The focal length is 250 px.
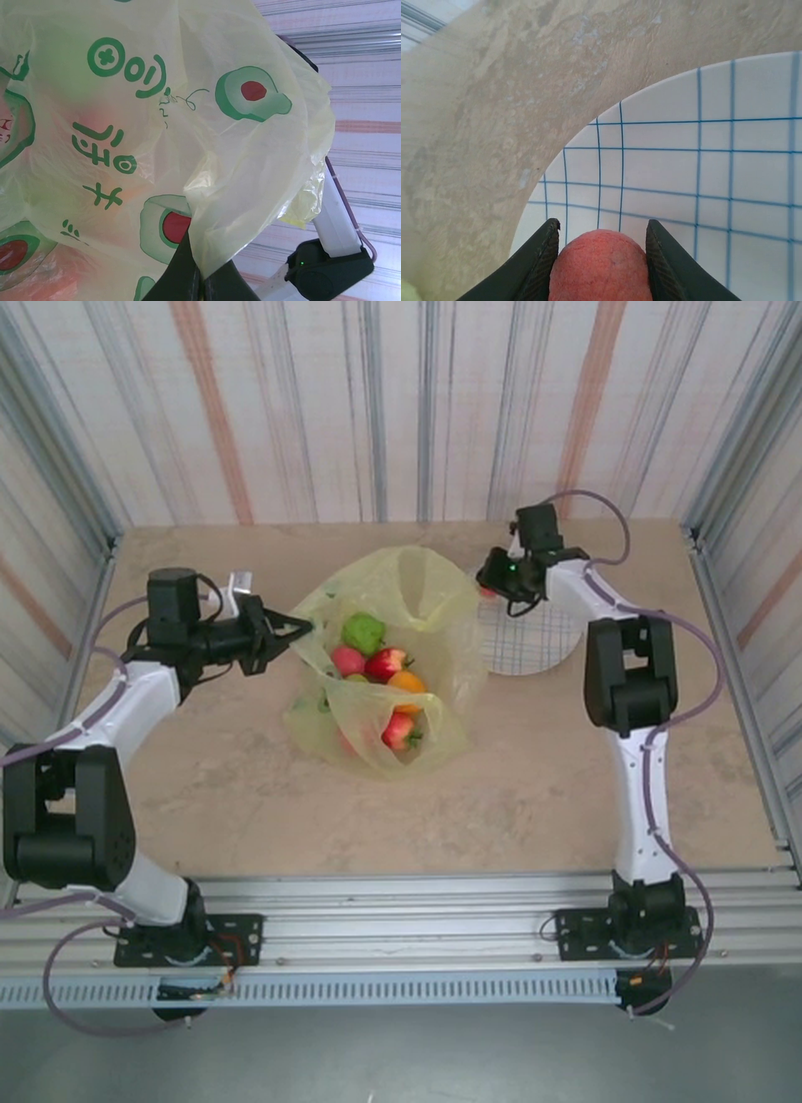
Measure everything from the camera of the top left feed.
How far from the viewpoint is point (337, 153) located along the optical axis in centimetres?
74.0

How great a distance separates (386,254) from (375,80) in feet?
1.646

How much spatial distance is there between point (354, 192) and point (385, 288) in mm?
279

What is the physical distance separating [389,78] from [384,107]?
0.281 ft

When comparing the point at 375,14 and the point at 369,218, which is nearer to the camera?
the point at 375,14

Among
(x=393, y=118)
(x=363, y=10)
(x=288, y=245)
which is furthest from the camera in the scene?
(x=288, y=245)

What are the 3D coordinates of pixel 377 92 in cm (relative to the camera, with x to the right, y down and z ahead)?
(52.2, -16.2, 70.2)

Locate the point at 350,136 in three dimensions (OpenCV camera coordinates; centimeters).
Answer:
(45.7, -3.8, 72.8)

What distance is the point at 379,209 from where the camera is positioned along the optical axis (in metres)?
0.698

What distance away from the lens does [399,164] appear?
68.1 centimetres

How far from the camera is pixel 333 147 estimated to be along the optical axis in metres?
0.745

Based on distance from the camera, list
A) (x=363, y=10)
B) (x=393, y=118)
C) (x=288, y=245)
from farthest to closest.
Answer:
(x=288, y=245), (x=393, y=118), (x=363, y=10)

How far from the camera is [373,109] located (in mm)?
706

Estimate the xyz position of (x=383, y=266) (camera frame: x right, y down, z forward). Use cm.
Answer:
(53.1, 33.6, 69.3)

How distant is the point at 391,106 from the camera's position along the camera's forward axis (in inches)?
27.14

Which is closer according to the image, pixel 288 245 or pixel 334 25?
pixel 334 25

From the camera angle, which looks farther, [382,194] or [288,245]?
[288,245]

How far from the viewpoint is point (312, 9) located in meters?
0.613

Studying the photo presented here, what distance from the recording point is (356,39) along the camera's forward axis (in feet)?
2.310

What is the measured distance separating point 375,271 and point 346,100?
505 mm

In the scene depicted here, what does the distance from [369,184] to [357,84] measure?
0.973 ft

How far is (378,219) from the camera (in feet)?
2.291

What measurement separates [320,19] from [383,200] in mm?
537
